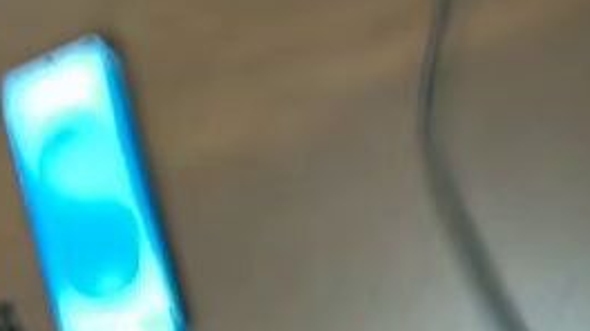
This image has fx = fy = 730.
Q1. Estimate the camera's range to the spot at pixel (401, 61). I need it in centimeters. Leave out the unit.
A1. 31.3

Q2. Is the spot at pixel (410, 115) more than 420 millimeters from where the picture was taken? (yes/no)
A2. No

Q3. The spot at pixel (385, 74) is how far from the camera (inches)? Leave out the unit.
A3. 12.5

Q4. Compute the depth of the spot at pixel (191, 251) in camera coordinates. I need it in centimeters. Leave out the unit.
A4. 36.4

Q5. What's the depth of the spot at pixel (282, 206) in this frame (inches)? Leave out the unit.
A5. 13.4

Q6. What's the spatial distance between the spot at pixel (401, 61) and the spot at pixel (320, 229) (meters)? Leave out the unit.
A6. 0.084

